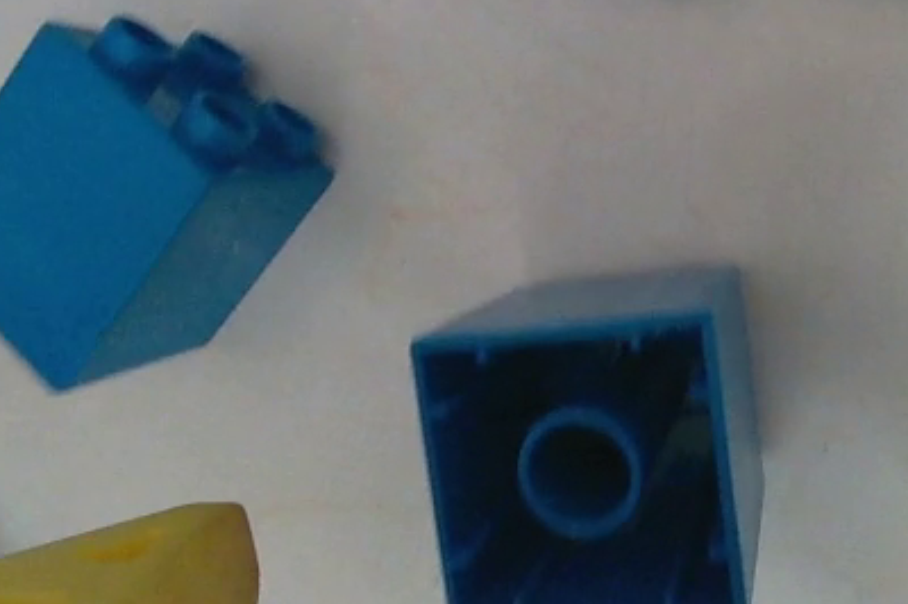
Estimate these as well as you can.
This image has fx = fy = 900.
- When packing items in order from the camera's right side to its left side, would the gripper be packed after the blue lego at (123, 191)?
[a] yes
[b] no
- [b] no
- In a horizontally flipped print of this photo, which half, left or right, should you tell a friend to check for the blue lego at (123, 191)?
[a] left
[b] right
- [b] right
